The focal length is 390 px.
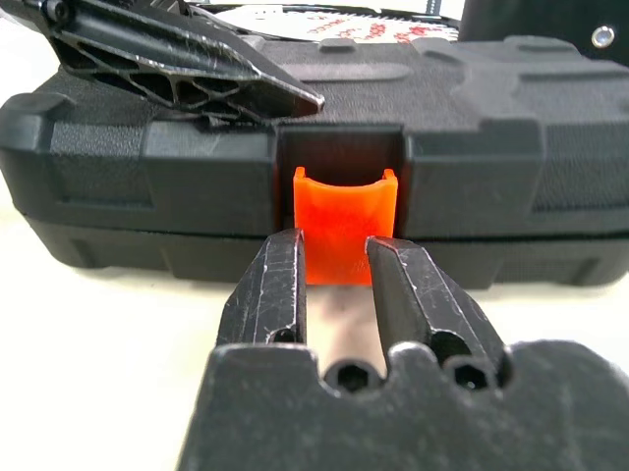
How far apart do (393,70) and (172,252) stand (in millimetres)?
107

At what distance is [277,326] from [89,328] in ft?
0.33

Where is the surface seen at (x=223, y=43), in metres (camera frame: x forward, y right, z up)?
(0.099, -0.022, 0.049)

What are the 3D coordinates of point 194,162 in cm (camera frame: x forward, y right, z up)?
(10.7, -3.2, 2.0)

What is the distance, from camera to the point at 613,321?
0.429 ft

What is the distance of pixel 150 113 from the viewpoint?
11.9 centimetres

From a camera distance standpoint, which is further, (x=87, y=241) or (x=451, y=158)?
(x=87, y=241)

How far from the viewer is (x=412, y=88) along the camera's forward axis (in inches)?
5.15

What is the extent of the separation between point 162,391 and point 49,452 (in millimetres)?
30

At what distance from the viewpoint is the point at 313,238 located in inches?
4.52

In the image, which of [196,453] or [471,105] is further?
[471,105]

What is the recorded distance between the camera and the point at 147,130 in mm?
112

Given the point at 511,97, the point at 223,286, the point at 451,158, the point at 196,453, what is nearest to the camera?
the point at 196,453

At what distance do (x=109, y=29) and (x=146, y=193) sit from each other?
0.147 ft

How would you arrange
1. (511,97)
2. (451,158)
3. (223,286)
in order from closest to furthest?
(451,158) < (511,97) < (223,286)

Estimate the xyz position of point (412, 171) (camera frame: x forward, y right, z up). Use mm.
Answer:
(100, 27, 16)

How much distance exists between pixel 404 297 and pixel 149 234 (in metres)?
0.09

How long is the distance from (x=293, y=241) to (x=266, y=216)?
0.063 feet

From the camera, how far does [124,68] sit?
4.13 inches

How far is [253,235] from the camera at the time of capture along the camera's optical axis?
0.391 feet

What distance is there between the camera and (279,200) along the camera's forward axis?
11.5 cm

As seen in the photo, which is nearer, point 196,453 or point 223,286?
point 196,453

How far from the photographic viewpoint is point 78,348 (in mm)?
124
